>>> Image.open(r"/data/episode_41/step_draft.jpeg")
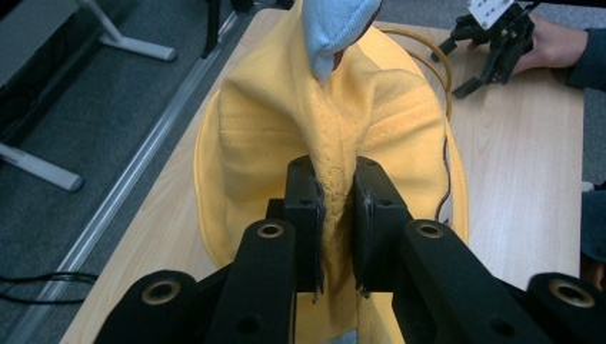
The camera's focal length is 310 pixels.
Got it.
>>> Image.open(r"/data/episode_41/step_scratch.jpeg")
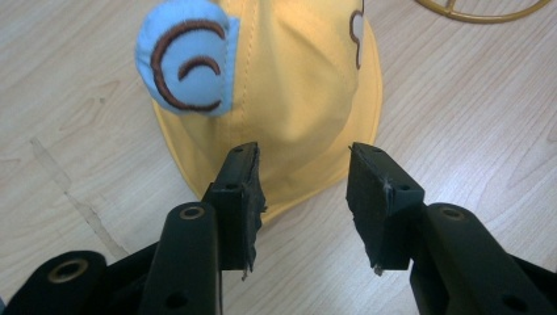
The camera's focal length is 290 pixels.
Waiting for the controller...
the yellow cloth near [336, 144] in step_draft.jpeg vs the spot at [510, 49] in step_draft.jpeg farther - the spot at [510, 49] in step_draft.jpeg
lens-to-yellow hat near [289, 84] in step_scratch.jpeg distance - 130 millimeters
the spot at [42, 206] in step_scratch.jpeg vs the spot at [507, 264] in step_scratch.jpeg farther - the spot at [42, 206] in step_scratch.jpeg
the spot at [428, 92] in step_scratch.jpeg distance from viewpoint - 230 millimeters
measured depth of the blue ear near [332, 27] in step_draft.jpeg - 83 millimeters
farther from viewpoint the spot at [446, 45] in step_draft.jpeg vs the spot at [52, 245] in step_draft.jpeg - the spot at [52, 245] in step_draft.jpeg
